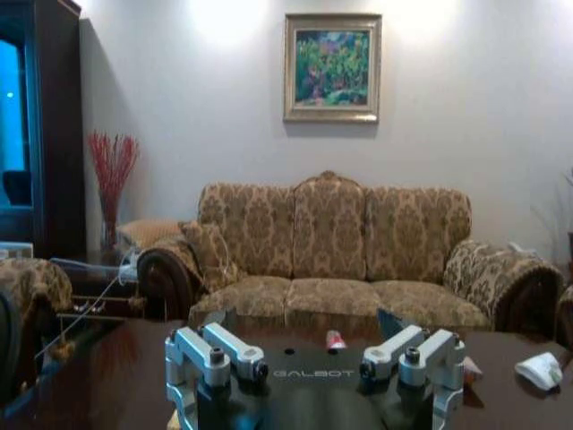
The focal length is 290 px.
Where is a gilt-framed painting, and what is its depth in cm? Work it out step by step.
Location: (331, 68)
Opposite edges: (284, 67), (381, 68)
Size in pixels = √((381 − 284)² + (68 − 67)²) = 97 px
Actual size ≈ 79.8 cm
Distance = focal length × actual size ÷ size in pixels = 290 × 79.8 ÷ 97 = 238.6 cm
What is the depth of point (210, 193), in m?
2.23
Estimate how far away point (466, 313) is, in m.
1.51
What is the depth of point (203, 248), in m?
1.79
